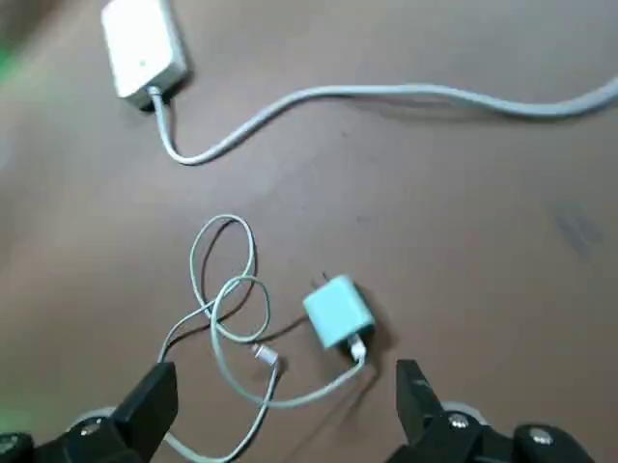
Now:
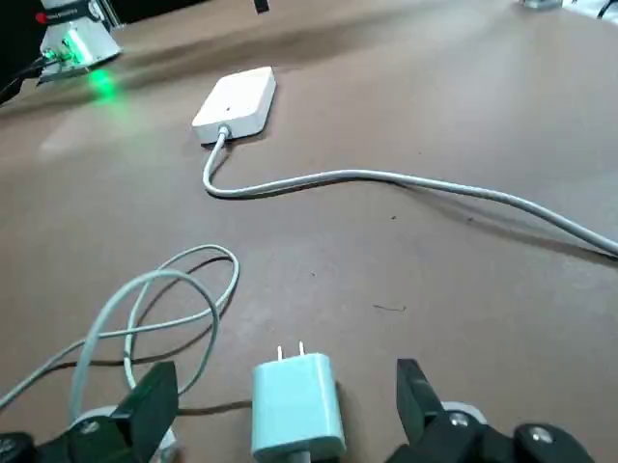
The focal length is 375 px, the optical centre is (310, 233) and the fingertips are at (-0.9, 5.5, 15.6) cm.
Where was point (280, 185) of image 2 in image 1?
[238, 136]
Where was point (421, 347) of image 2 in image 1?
[403, 243]
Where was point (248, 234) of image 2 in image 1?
[235, 192]
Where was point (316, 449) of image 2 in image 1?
[359, 329]
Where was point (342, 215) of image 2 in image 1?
[301, 146]
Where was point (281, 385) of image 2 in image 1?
[324, 305]
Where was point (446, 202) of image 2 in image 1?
[379, 101]
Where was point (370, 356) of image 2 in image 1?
[369, 259]
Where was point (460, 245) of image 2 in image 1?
[402, 143]
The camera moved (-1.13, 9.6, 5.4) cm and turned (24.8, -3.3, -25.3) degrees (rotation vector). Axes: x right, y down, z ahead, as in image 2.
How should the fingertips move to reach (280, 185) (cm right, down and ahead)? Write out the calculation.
Match in image 1: (238, 136)
Lens distortion: small
Without the rotation = (238, 136) rotated by (-24.8, 3.3, 25.3) degrees = (273, 280)
Disparity in y = 280 - 185 = 95 px
Pixels from centre = 280 - 233 = 47 px
Depth = (focal length × move down - pixels from centre × move ahead) / disparity = (375 × 9.6 - 47 × 5.4) / 95 = (3600 - 253.8) / 95 = 3346.2 / 95 = 35.2 cm
Right of the camera = (x - centre x) × depth / focal length = (280 - 310) × 35.2 / 375 = -2.8 cm
Down from the camera = (y - centre y) × depth / focal length = (185 - 233) × 35.2 / 375 = -4.5 cm
Offset = (right, down, depth) - fingertips = (-2.8, -4.5, 35.2) - (-0.9, 5.5, 15.6) = (-1.9, -10.0, 19.6) cm
Between the fingers? no
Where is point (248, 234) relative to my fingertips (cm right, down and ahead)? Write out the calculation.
Match in image 1: (235, 192)
Lens distortion: small
Without the rotation = (235, 192) rotated by (-24.8, 3.3, 25.3) degrees = (244, 328)
Disparity in y = 328 - 234 = 94 px
Pixels from centre = 328 - 233 = 95 px
Depth = (focal length × move down - pixels from centre × move ahead) / disparity = (375 × 9.6 - 95 × 5.4) / 94 = (3600 - 513) / 94 = 3087 / 94 = 32.8 cm
Right of the camera = (x - centre x) × depth / focal length = (248 - 310) × 32.8 / 375 = -5.4 cm
Down from the camera = (y - centre y) × depth / focal length = (234 - 233) × 32.8 / 375 = 0.1 cm
Offset = (right, down, depth) - fingertips = (-5.4, 0.1, 32.8) - (-0.9, 5.5, 15.6) = (-4.5, -5.4, 17.2) cm
Between the fingers? no
